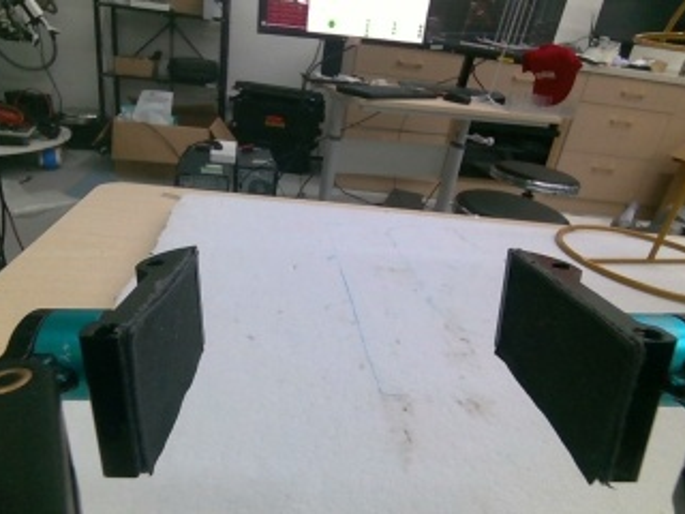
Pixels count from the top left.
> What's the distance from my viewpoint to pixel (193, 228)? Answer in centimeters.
35.8 centimeters
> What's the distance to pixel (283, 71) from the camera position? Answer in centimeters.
298.1 centimeters
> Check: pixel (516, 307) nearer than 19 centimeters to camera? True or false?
true
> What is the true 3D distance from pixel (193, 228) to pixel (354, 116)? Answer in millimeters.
2388 millimeters
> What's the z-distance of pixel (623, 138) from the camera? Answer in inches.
112.9 inches
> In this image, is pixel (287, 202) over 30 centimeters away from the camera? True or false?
true
